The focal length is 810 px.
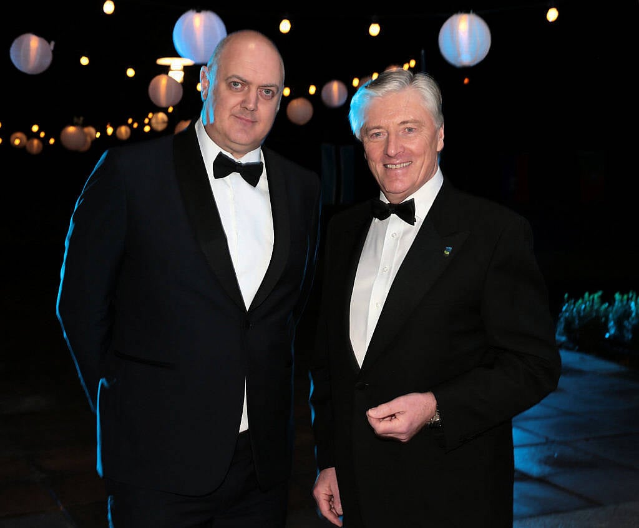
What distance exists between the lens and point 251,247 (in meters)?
2.58

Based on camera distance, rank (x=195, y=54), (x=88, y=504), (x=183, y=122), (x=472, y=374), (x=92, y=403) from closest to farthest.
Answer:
(x=472, y=374)
(x=92, y=403)
(x=88, y=504)
(x=195, y=54)
(x=183, y=122)

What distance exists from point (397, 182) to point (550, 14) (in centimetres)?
995

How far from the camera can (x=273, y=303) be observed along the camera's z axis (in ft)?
8.38

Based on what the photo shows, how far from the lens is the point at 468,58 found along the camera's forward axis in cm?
1010

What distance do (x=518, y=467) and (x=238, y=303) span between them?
3.36 meters

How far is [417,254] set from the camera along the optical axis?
91.4 inches

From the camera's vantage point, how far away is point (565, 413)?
6539 mm

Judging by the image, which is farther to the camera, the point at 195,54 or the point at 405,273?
the point at 195,54

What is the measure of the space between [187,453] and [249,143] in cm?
100

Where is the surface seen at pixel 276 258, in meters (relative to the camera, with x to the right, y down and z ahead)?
(-0.13, -0.02, 2.56)

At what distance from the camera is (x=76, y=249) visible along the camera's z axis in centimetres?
251

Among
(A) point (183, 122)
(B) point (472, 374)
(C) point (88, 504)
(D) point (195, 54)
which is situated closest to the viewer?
(B) point (472, 374)

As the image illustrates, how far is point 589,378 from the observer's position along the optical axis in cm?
780

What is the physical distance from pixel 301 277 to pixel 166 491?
0.79 metres

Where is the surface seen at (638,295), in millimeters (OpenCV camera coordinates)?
(4691, 459, 11992)

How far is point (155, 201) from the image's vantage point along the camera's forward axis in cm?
251

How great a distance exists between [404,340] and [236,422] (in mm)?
605

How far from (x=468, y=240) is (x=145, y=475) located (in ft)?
3.92

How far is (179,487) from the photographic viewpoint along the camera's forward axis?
246 cm

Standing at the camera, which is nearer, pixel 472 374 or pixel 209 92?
pixel 472 374

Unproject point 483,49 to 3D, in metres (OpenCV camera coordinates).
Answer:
(2.05, -2.68, 10.15)

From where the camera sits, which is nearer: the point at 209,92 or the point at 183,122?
the point at 209,92
